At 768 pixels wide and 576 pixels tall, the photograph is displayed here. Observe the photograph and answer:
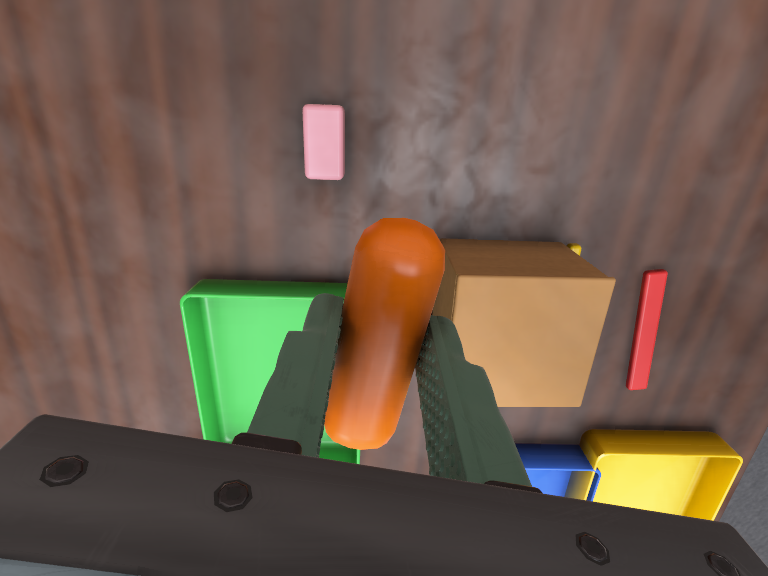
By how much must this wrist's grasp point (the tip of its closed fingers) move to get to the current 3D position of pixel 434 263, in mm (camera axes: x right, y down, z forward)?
(17, -22, -27)

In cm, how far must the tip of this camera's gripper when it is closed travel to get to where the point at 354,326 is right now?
2.1

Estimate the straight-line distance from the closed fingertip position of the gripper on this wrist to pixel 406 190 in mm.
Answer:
191

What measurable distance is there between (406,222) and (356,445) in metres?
0.08

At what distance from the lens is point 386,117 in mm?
299

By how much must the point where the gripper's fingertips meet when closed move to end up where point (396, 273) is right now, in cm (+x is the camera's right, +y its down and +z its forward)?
(0.5, -1.9, -3.0)

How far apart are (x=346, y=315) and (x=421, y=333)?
0.083 ft

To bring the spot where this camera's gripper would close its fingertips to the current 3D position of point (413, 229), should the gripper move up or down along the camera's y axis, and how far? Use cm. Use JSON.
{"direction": "up", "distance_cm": 3.3}

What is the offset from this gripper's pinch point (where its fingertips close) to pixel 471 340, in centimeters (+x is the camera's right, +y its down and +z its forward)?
(6.0, 2.0, 12.4)

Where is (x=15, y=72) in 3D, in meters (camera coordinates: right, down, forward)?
(-0.253, -0.148, 0.285)

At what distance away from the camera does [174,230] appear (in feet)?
1.08

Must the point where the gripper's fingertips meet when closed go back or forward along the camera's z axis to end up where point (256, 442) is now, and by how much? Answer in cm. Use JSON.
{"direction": "back", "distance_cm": 7.8}

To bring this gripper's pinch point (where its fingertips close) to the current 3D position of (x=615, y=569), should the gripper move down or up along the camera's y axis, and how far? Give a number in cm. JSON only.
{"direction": "down", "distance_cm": 2.3}

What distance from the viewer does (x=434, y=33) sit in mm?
279

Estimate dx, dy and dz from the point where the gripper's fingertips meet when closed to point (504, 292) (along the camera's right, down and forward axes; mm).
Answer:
(78, -12, 111)

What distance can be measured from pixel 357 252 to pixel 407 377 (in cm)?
4.7

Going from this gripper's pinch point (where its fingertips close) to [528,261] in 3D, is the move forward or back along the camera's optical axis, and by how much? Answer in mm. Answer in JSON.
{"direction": "forward", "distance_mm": 137}

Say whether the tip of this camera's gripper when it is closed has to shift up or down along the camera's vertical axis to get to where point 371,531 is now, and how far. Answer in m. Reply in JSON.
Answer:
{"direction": "down", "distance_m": 0.017}

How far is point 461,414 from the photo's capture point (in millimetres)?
101

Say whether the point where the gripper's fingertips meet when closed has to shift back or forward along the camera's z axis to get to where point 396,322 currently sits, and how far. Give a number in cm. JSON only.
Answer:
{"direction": "back", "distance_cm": 2.3}
